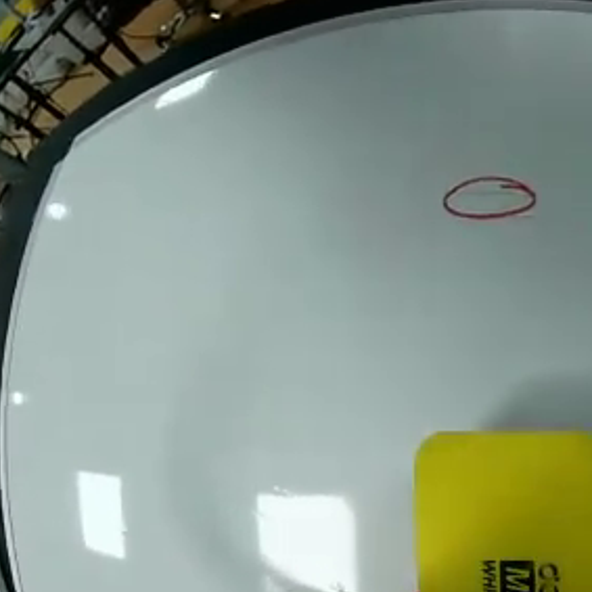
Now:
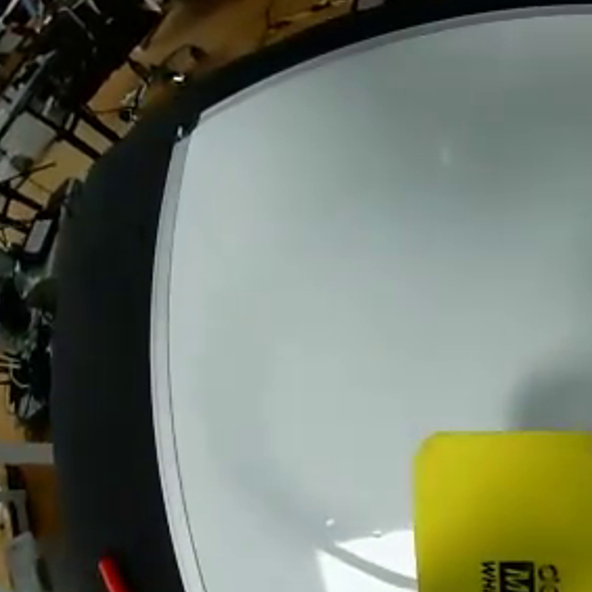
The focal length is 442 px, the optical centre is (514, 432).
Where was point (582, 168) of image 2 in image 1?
[221, 245]
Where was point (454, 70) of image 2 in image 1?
[201, 118]
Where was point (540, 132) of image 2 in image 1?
[212, 200]
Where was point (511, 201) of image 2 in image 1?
[160, 285]
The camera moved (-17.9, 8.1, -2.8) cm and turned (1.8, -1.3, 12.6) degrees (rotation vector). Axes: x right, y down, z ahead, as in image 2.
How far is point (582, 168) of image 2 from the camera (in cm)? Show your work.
Match in image 1: (221, 245)
Lens distortion: too large to triangulate
Depth ≈ 18.9 cm
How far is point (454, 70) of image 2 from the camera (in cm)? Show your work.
Match in image 1: (201, 118)
Lens distortion: too large to triangulate
Depth ≈ 19.5 cm
